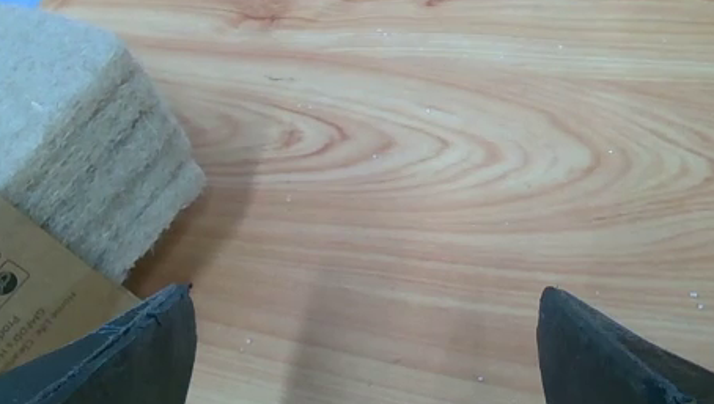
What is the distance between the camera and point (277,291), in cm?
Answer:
21.9 centimetres.
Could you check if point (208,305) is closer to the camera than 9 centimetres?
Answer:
Nope.
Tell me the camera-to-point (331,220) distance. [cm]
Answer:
22.7 centimetres.
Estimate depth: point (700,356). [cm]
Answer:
18.3 centimetres.
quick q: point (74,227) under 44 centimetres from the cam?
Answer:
Yep.
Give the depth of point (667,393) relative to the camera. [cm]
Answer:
8.7 centimetres.
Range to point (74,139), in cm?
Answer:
17.2 centimetres.
